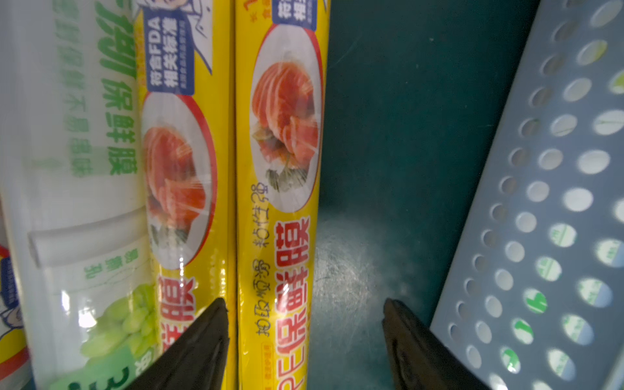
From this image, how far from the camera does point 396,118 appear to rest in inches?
4.93

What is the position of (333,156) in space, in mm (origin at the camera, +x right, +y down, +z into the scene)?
(14, -17, 127)

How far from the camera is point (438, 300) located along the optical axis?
0.151m

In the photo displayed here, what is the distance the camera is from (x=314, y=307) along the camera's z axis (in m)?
0.145

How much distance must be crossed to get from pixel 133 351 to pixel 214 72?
12.3 cm

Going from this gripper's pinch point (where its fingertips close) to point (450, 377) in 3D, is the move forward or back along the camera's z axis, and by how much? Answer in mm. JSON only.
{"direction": "back", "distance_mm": 37}

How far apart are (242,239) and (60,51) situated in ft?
0.284

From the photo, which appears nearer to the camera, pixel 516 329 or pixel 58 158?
pixel 58 158

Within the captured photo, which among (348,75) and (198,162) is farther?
(348,75)

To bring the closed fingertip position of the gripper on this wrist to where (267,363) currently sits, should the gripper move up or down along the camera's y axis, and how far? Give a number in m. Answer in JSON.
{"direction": "down", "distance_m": 0.028}

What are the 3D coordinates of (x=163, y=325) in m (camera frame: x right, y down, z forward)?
(-0.066, 0.058, 0.099)

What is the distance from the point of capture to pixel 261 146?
0.286 ft

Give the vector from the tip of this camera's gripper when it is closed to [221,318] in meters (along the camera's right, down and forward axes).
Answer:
(-0.035, -0.002, -0.009)

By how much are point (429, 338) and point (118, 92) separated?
13.9 centimetres

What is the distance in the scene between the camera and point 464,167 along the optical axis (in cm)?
13.3

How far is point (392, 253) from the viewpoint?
0.141 metres

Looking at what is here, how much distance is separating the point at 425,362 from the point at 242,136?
0.318 ft

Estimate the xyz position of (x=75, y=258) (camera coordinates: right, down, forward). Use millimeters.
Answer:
(-89, 25, 83)

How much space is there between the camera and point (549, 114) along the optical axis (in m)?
0.101

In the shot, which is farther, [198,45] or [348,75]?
[348,75]

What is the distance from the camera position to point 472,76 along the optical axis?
12.4cm

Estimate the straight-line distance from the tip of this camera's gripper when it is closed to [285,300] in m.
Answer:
0.012

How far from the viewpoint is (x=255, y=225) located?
0.093m

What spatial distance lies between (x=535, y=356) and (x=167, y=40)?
0.183 metres

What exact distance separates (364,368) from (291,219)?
0.444ft
